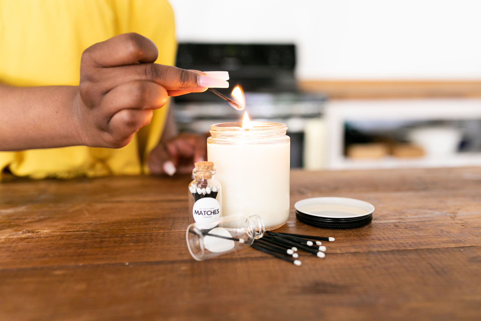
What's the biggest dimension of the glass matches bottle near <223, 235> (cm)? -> around 6.9 cm
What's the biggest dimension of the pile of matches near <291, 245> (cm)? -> around 7.0 cm
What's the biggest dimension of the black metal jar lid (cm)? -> around 7.9 cm
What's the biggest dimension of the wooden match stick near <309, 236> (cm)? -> around 4.9 cm
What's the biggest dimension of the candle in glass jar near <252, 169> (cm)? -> around 10.5 cm
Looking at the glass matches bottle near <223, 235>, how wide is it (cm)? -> Somewhere near 3.0 cm.
